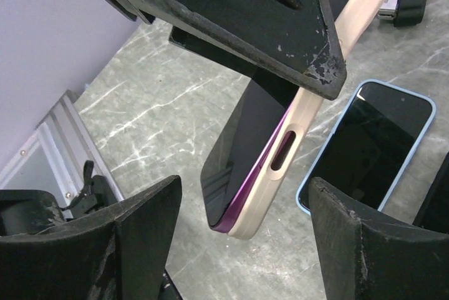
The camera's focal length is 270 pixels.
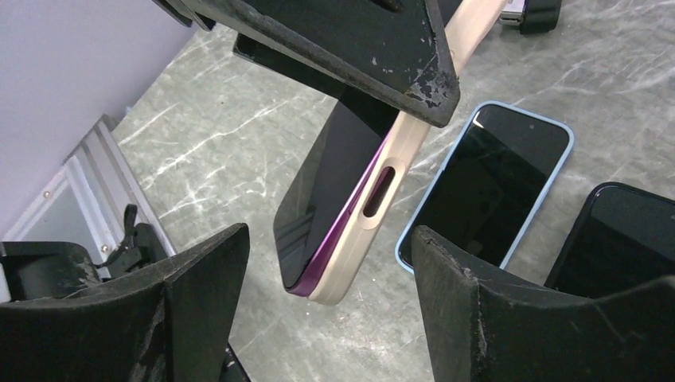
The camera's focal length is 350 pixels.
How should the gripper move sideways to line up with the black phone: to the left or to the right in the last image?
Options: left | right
right
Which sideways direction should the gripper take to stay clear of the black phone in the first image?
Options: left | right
left
